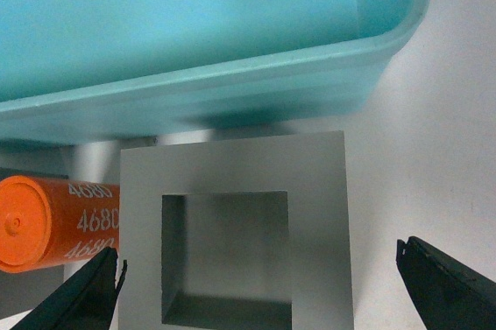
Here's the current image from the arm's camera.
**Question:** my fingertips and the orange cylinder: how far apart?
**Answer:** approximately 11.2 cm

